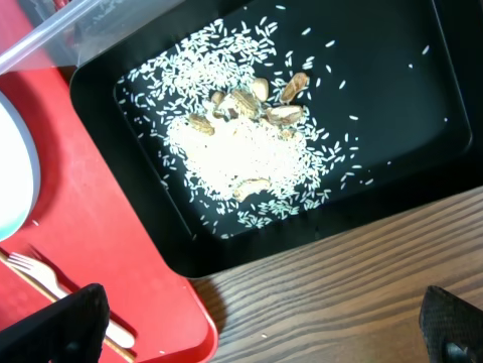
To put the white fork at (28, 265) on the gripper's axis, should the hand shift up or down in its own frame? down
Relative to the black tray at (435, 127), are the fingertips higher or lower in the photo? lower
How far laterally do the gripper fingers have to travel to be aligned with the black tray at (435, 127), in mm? right 127mm
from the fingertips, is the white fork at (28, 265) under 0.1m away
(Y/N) N
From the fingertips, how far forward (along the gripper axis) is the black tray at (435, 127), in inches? 6.6in
